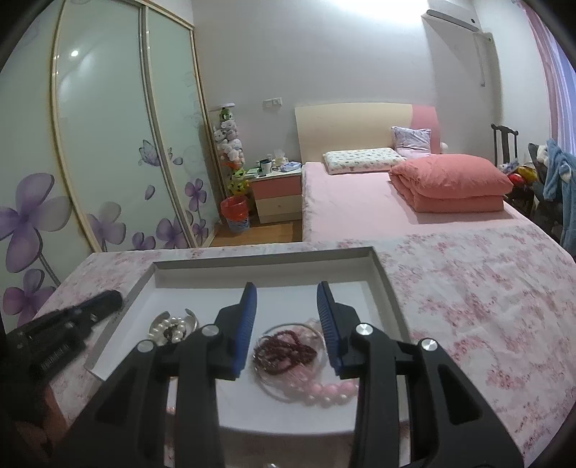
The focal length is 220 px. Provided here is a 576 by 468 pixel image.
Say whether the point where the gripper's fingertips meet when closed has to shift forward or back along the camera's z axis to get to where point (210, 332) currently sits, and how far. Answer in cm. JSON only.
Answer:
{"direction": "back", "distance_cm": 5.4}

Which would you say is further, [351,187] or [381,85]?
[381,85]

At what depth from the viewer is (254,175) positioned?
1942 millimetres

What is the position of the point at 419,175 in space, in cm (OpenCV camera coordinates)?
(65.6, -29.5, 93.0)

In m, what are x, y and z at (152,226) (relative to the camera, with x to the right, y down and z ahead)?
(-0.859, -0.053, 1.227)

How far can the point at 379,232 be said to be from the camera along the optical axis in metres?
0.910

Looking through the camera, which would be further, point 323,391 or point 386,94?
point 386,94

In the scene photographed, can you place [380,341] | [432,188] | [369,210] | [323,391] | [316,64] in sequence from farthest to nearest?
[316,64], [369,210], [432,188], [323,391], [380,341]

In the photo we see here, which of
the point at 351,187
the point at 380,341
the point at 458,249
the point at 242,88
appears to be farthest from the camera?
the point at 242,88

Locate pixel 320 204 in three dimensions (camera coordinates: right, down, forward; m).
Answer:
(0.189, -0.170, 1.233)

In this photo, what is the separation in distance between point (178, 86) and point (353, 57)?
1.619m

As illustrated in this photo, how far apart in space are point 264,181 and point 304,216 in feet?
2.823

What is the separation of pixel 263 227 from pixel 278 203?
26.3 centimetres

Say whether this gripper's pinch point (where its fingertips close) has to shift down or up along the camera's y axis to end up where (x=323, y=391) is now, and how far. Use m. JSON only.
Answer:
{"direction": "down", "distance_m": 0.088}

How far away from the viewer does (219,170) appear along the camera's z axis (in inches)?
84.28

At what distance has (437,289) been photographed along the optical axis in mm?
219

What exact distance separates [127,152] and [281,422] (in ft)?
4.634

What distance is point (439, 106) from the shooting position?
1633 millimetres

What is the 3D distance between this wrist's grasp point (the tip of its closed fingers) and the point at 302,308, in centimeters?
11.8

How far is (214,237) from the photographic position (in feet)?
6.692

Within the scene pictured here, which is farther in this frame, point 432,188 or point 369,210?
point 369,210

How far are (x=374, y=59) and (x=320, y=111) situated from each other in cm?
82.9

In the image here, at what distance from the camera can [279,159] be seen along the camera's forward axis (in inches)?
79.17

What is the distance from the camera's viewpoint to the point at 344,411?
12.9cm

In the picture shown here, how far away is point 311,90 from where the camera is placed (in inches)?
69.36

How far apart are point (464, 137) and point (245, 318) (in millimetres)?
2853

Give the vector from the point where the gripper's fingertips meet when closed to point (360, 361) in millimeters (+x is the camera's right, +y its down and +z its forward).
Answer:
(25, 9, -63)
